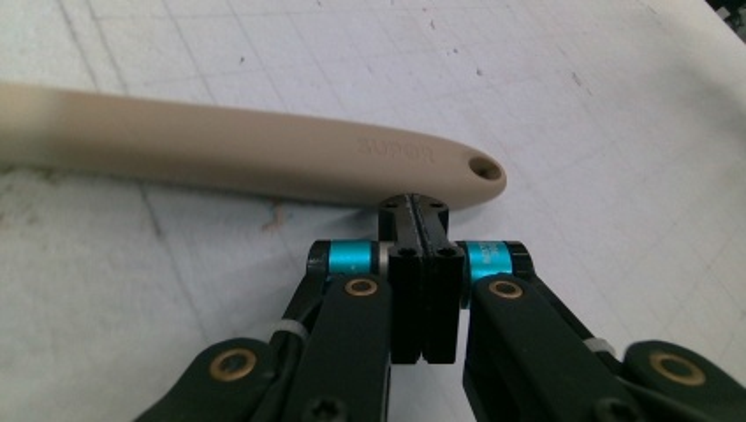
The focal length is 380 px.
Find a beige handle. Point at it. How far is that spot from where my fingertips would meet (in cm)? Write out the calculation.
Where the fingertips would meet: at (405, 236), depth ≈ 11.4 cm
Beige handle: at (273, 153), depth ≈ 9.2 cm
Ahead = object depth − fingertip depth = 9.2 − 11.4 = -2.2 cm
Right of the fingertips ≈ -3.3 cm
Down from the fingertips ≈ -2.1 cm
Distance = √(ahead² + right² + down²) = √((-2.2)² + (-3.3)² + (-2.1)²) = 4.5 cm
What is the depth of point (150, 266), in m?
0.09
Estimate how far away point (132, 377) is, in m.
0.07
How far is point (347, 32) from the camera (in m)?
0.15
